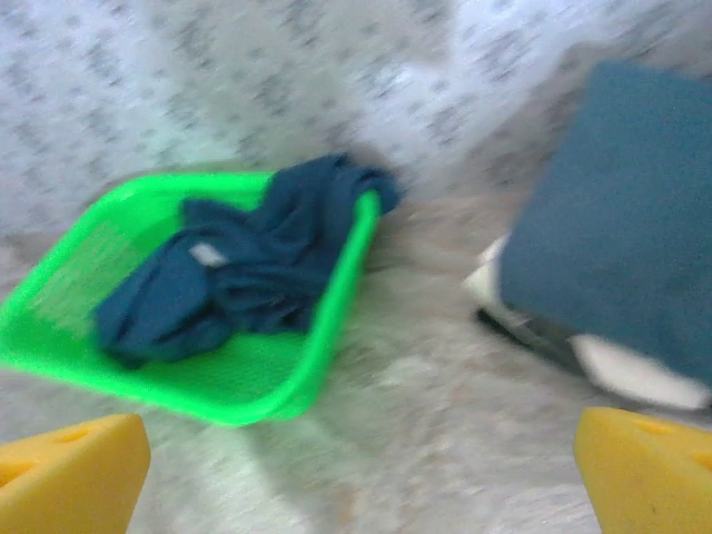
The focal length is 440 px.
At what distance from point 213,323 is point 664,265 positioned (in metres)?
0.382

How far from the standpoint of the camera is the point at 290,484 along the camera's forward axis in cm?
36.0

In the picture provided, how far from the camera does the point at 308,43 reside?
412 millimetres

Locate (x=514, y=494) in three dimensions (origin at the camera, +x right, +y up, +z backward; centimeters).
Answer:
(11.5, -16.6, -31.6)

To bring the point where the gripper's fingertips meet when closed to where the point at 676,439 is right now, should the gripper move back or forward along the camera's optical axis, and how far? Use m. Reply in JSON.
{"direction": "back", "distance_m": 0.019}

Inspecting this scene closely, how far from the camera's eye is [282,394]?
309 millimetres

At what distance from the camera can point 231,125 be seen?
1.634 ft

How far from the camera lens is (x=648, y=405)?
302 millimetres

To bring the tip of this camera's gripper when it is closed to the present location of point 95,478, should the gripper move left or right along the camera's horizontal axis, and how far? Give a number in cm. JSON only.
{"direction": "left", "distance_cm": 4.8}

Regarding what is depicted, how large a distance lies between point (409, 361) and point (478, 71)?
280mm

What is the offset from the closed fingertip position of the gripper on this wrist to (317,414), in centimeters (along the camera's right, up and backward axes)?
(-3.7, -9.8, -30.0)

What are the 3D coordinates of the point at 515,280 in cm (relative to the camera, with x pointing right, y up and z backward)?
(11.6, -1.0, -31.8)

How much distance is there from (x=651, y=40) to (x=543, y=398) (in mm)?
316

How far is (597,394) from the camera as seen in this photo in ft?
1.130

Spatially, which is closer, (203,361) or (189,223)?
(203,361)

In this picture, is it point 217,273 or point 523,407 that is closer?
point 523,407

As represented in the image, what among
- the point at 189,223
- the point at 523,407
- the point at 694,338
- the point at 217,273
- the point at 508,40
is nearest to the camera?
the point at 694,338

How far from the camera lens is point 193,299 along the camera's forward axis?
1.382 ft

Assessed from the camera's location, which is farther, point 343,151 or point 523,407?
point 343,151

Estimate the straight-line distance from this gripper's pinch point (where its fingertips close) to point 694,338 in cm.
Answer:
27.3

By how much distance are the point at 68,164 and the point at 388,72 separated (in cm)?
45.7

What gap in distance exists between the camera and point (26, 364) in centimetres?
39.1

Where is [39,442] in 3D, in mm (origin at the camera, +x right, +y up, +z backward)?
(-57, -31, -77)

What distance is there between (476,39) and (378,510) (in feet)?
1.328

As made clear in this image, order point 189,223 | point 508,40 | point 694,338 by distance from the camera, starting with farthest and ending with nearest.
point 189,223 > point 508,40 > point 694,338

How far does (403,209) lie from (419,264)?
9.1 cm

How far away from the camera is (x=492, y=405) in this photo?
36.0cm
